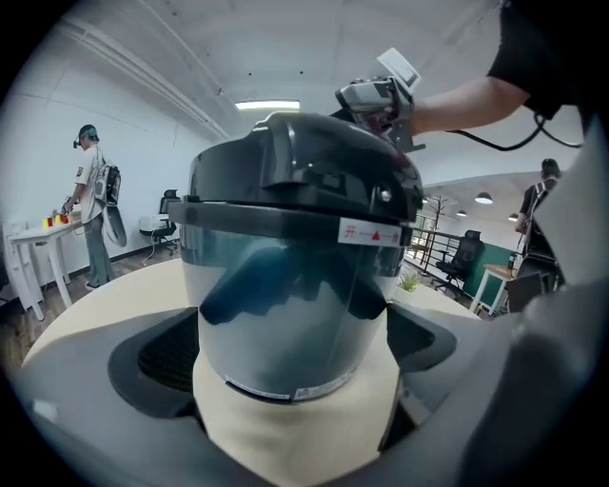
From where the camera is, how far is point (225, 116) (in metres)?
3.079

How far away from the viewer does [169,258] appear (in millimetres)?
1920

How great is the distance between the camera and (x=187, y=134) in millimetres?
2300

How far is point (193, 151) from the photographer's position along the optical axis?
8.681 ft

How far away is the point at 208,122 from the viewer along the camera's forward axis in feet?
7.591

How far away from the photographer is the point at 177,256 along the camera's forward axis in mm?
2062

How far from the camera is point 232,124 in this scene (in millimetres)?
3205
